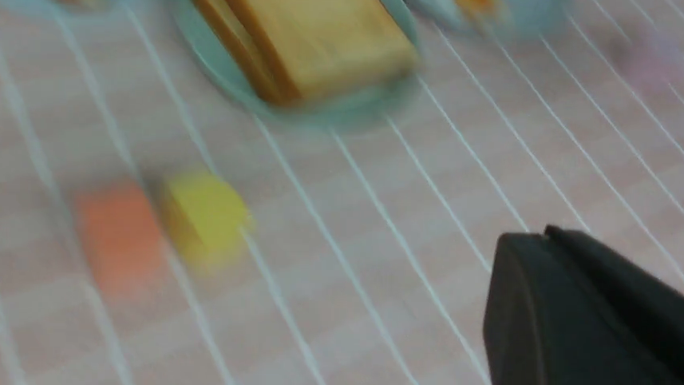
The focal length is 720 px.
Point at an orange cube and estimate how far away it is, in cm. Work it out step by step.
Location: (117, 224)
Opposite edges: (84, 251), (159, 226)
Size in the image = √((159 - 84)² + (251 - 226)²) = 79 px
Physical size ≈ 3.8 cm
Depth = focal length × physical size / size in the image = 720 × 3.8 / 79 = 34.6 cm
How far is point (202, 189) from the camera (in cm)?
39.1
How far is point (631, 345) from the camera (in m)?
0.089
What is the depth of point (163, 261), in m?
0.398
